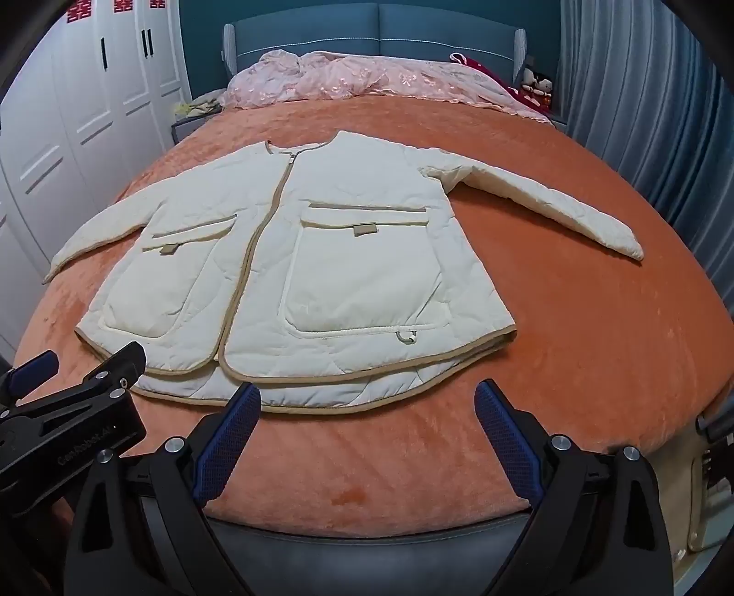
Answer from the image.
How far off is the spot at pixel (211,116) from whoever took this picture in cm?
128.7
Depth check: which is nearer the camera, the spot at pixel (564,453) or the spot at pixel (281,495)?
spot at pixel (564,453)
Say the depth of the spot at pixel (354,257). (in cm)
29.5
